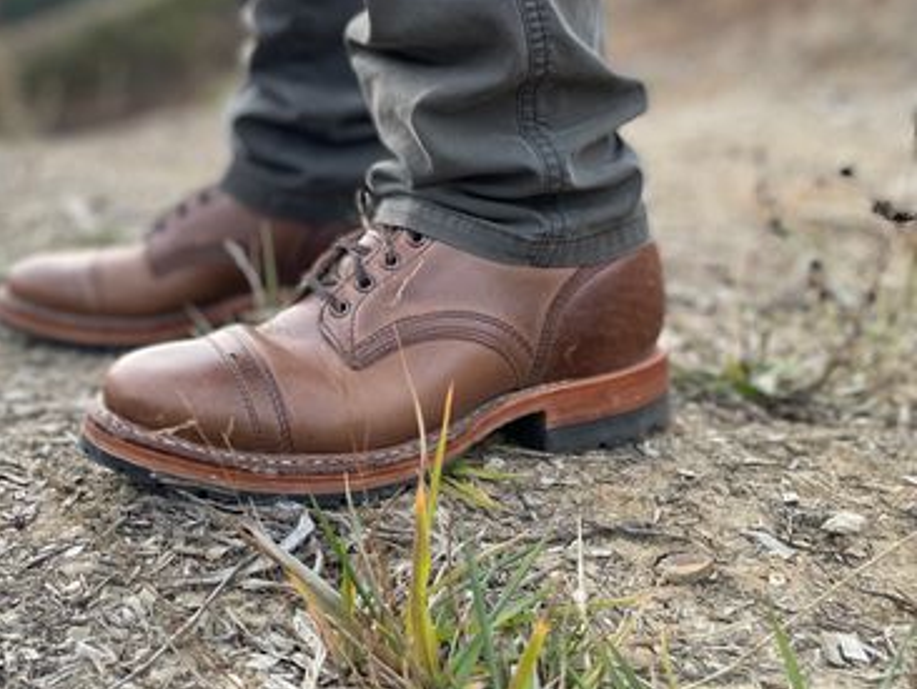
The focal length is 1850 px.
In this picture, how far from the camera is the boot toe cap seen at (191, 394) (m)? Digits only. 0.916
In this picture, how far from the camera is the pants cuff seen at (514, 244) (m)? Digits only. 0.957
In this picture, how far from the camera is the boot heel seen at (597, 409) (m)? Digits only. 0.984
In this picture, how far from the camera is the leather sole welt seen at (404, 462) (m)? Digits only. 0.925
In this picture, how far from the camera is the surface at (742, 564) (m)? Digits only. 0.889
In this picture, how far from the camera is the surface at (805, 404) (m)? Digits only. 1.095
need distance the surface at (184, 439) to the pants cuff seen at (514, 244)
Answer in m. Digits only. 0.198
